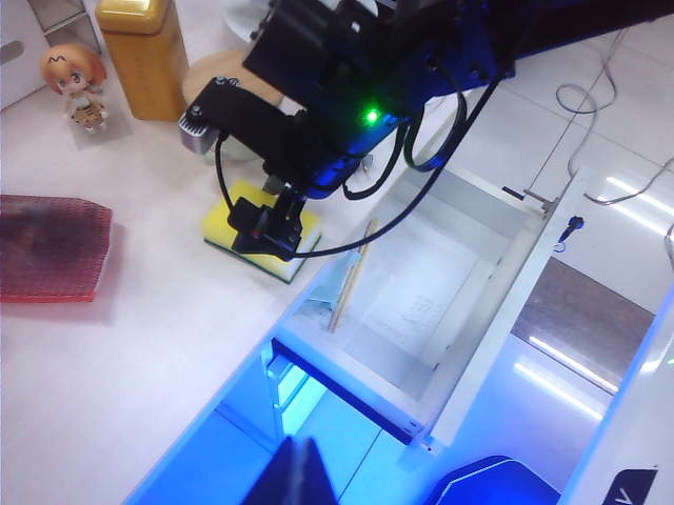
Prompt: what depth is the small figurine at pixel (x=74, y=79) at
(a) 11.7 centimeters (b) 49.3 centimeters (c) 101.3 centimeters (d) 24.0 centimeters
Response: b

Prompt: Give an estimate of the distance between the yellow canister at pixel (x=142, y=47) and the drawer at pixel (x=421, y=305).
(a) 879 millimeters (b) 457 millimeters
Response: b

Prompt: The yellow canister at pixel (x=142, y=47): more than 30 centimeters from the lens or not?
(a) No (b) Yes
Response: b

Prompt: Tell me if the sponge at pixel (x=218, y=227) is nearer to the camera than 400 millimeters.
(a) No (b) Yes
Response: a

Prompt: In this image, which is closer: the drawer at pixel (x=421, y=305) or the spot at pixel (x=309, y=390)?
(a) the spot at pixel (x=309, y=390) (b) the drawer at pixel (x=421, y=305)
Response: b

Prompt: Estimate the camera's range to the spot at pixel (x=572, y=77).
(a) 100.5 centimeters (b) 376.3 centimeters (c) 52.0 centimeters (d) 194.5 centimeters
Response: d

